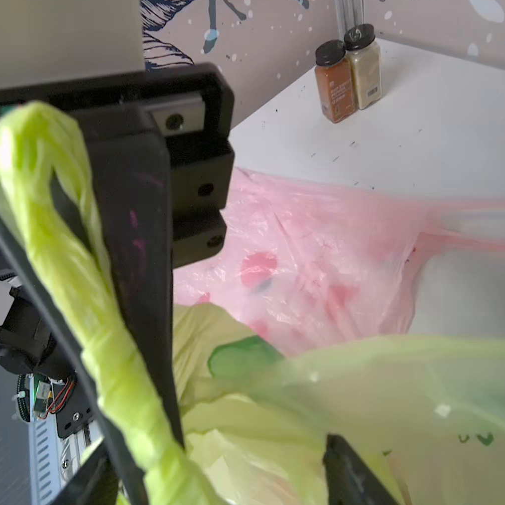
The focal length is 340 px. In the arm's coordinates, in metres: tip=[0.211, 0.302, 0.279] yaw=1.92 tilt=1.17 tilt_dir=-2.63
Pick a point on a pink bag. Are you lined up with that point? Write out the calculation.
Pink bag: at (312, 273)
Spot straight below the gripper: (221, 452)
Gap right in the picture: about 0.022 m
Gap up in the picture: about 0.239 m
Picture right, in the arm's axes = (cos(yaw), sin(yaw)) = (cos(1.92), sin(1.92)) = (-0.342, 0.940)
Picture up, in the arm's axes = (-sin(yaw), cos(yaw)) = (-0.940, -0.342)
Move = gap right * picture right + gap up * picture up = 0.022 * (-0.342, 0.940) + 0.239 * (-0.940, -0.342) = (-0.232, -0.061) m
Goal = tip + move = (0.211, 0.302) + (-0.232, -0.061) = (-0.021, 0.241) m
Length of the move = sqrt((-0.232)^2 + (-0.061)^2) = 0.240 m
Lined up (within 0.02 m)? 0.240 >= 0.02, so no
